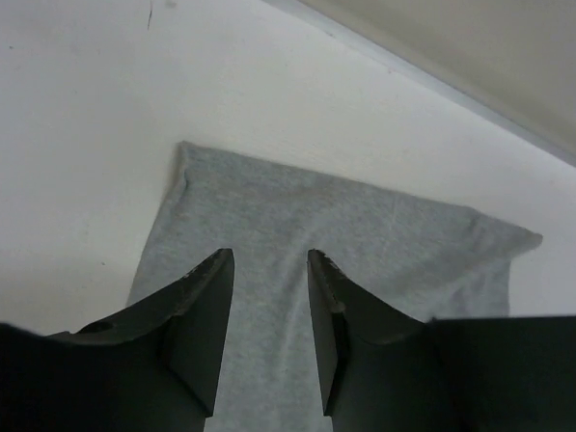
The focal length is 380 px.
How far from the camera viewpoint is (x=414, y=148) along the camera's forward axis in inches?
14.48

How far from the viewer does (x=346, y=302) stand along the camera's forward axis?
90 mm

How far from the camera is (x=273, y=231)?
29.9 centimetres

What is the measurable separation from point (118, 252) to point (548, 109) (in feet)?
1.535

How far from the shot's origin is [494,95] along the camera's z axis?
42.1 centimetres

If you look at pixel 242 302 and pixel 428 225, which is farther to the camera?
pixel 428 225

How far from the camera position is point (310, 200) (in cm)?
31.5

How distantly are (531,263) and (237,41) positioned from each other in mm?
377

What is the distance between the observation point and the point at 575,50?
0.345 m

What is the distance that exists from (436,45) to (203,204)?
0.283 meters

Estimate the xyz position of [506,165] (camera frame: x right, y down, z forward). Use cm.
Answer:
(24.0, -5.6, 41.6)

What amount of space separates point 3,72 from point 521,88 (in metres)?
0.470

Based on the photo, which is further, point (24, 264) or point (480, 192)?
point (480, 192)

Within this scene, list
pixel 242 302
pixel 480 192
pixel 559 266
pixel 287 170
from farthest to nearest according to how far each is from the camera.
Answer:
pixel 559 266 > pixel 480 192 > pixel 287 170 > pixel 242 302

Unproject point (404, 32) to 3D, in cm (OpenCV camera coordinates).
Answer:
(11.4, -18.0, 36.7)

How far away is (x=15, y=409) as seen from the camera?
0.118 ft

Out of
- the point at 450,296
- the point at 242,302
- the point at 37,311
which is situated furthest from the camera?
the point at 450,296

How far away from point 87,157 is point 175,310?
0.211 meters

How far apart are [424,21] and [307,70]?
0.125 metres

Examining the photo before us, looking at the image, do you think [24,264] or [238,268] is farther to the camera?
[238,268]

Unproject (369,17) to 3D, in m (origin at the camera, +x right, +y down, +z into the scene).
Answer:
(0.078, -0.191, 0.361)

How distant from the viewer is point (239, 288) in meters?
0.282

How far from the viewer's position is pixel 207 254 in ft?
0.905
